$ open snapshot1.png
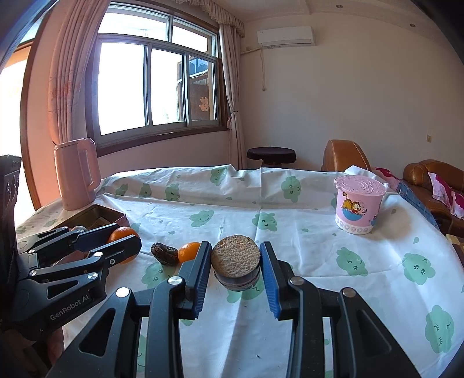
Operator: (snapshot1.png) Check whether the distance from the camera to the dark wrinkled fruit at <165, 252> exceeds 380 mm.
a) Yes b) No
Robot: b) No
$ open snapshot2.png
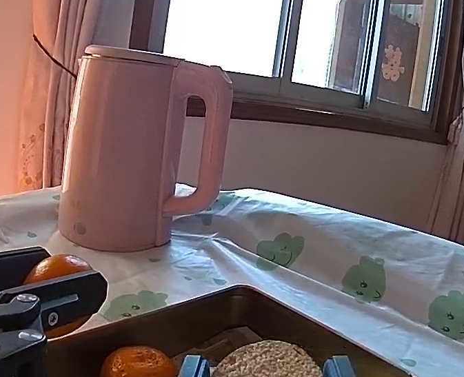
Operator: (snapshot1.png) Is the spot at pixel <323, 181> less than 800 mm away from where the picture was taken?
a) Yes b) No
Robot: a) Yes
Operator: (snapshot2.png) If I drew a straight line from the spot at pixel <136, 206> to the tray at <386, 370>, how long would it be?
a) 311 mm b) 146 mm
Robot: a) 311 mm
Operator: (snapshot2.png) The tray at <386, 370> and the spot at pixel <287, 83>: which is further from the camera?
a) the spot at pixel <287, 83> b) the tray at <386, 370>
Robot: a) the spot at pixel <287, 83>
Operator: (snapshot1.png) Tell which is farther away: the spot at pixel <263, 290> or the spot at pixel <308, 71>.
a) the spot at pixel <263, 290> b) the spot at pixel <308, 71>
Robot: b) the spot at pixel <308, 71>
